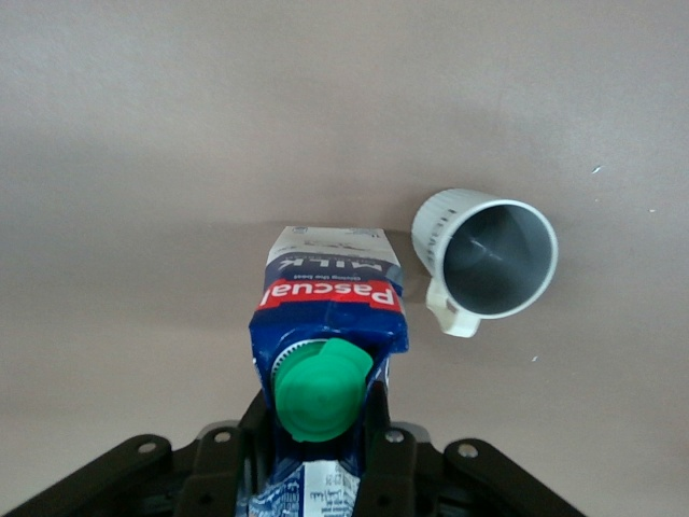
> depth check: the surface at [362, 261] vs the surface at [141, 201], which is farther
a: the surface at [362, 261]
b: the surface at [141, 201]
b: the surface at [141, 201]
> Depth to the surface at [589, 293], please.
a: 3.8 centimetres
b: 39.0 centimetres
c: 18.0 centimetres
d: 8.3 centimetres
b: 39.0 centimetres
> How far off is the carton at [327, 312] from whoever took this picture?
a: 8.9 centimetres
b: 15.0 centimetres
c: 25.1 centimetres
b: 15.0 centimetres
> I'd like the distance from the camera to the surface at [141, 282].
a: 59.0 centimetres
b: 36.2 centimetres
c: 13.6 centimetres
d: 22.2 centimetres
b: 36.2 centimetres
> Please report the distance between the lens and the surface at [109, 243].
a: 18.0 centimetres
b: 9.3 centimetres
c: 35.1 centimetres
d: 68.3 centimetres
c: 35.1 centimetres
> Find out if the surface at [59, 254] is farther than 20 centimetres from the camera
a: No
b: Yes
b: Yes
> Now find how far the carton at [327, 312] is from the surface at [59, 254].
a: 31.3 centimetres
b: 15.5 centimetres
a: 31.3 centimetres
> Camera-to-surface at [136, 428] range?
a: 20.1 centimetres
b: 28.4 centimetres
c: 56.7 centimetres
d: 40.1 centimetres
d: 40.1 centimetres
